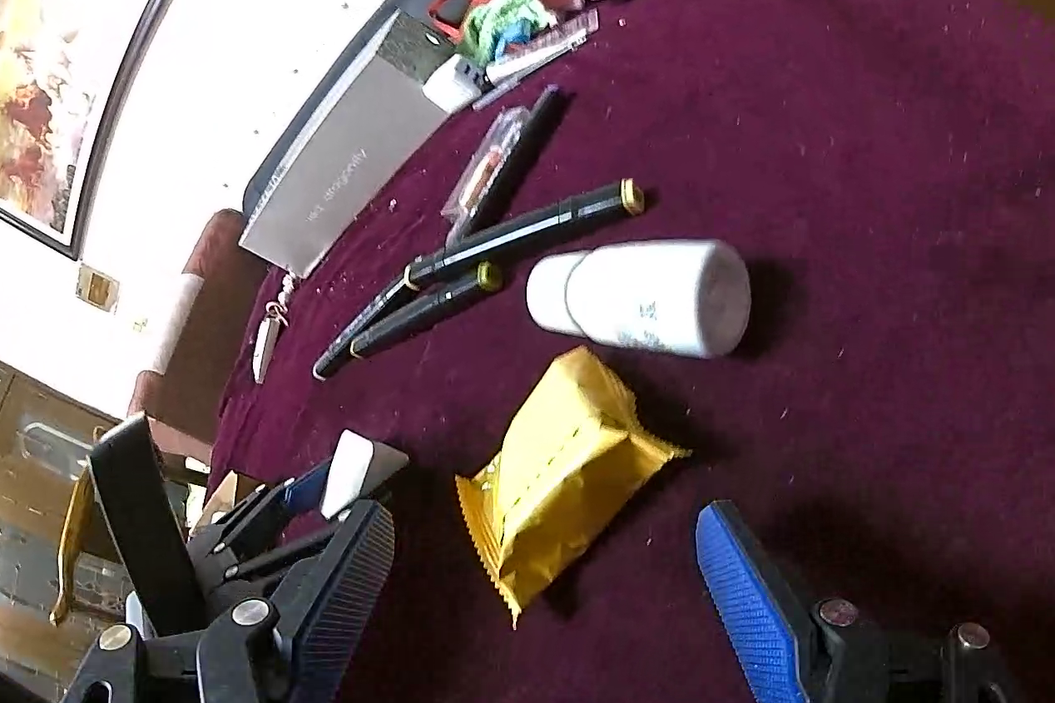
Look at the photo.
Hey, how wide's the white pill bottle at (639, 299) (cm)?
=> roughly 3.4 cm
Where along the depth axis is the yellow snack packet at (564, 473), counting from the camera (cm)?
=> roughly 14.7 cm
